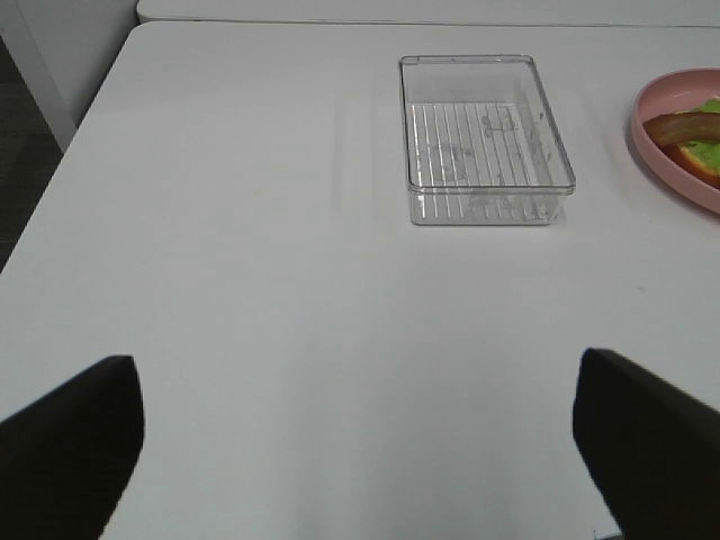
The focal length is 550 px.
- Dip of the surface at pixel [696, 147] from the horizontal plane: 12 deg
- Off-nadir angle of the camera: 38 deg
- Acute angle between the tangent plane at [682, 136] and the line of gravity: 60 deg
